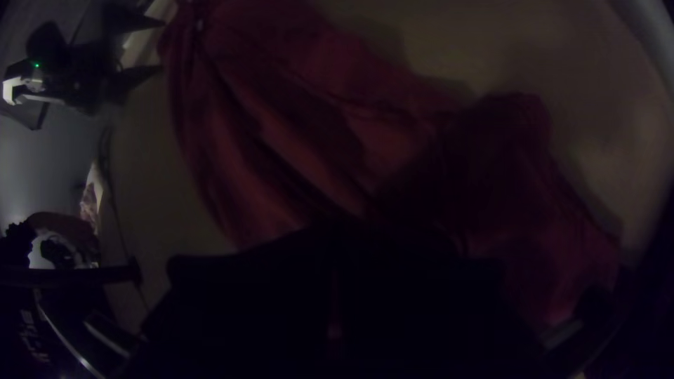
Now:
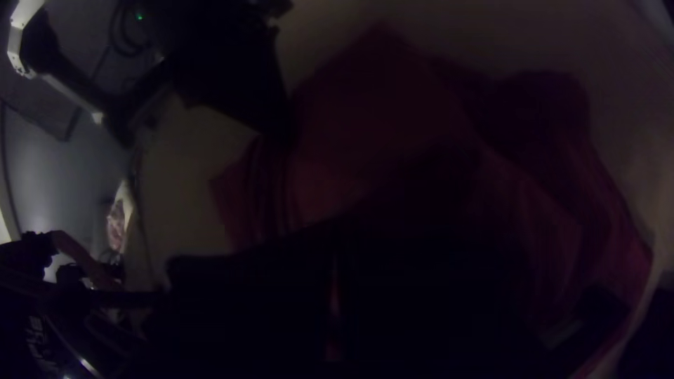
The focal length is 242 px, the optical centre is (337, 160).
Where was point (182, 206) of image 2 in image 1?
[149, 177]
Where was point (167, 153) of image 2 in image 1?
[134, 128]
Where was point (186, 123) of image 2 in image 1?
[151, 98]
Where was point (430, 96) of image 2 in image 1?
[356, 64]
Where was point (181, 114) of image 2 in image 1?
[147, 90]
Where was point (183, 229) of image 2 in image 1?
[151, 199]
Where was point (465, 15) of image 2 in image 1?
out of view
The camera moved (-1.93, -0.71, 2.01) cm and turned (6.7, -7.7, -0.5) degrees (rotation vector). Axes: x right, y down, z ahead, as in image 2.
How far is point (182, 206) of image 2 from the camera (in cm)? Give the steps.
Same point in image 1: (149, 177)
Lens distortion: too large to triangulate
Depth by eye ~ 26.8 cm
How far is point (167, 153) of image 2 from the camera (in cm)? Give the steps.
Same point in image 1: (134, 128)
Lens distortion: too large to triangulate
Depth by eye ~ 33.4 cm
